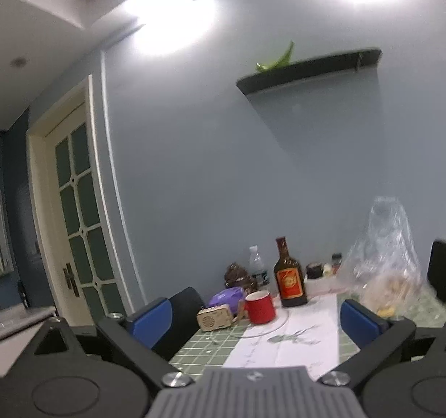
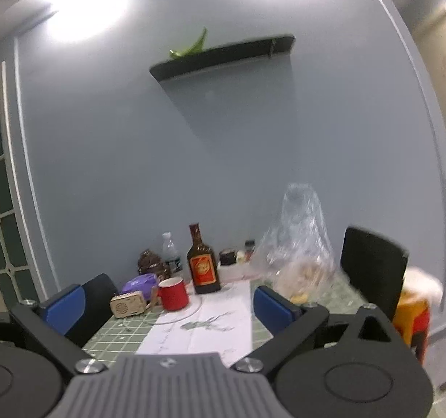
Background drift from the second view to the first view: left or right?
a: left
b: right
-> b
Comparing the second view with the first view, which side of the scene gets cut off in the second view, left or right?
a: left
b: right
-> a
